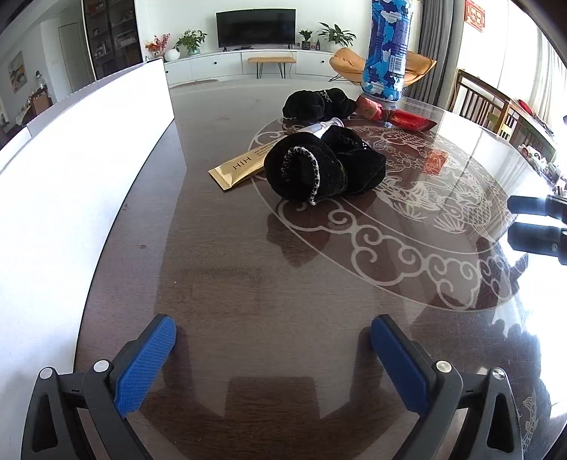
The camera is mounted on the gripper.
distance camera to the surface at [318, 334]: 0.110 meters
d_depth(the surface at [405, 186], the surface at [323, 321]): 0.082 meters
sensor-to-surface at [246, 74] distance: 2.215 meters
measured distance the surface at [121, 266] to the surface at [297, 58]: 2.774 meters
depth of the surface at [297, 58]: 2.079 meters
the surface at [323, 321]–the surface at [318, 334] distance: 0.008 meters
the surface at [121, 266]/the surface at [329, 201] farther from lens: the surface at [329, 201]
